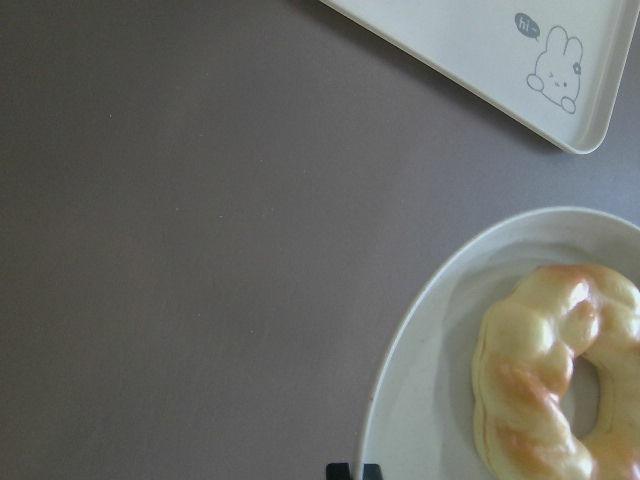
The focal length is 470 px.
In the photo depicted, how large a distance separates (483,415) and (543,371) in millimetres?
27

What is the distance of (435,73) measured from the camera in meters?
0.340

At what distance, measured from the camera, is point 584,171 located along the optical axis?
15.99 inches

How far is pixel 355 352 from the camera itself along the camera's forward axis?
321 millimetres

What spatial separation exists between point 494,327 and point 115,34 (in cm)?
24.3

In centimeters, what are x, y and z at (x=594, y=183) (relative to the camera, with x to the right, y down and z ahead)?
(24.3, -5.3, 41.2)

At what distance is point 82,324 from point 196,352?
6.4 cm

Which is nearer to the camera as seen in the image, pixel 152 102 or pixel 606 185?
pixel 152 102

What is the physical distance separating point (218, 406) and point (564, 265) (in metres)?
0.208

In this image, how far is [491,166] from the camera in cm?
36.4

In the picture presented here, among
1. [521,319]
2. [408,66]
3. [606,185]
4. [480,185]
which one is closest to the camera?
[521,319]

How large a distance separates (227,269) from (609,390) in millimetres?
203

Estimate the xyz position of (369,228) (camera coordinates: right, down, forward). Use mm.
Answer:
(34, -10, 322)

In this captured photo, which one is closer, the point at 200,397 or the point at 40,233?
the point at 40,233

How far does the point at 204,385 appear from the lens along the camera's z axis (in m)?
0.279

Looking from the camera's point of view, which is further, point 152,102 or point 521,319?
point 152,102

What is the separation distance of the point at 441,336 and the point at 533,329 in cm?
3.3

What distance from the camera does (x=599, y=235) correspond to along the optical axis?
0.659ft

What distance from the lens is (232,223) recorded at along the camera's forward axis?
284 millimetres

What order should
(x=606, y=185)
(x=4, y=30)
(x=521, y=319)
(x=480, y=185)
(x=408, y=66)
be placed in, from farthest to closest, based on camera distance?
1. (x=606, y=185)
2. (x=480, y=185)
3. (x=408, y=66)
4. (x=4, y=30)
5. (x=521, y=319)

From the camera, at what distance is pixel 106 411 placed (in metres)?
0.258

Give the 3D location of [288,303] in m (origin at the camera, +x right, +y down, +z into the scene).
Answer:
(-0.021, 0.039, 0.300)

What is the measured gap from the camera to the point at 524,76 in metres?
0.372
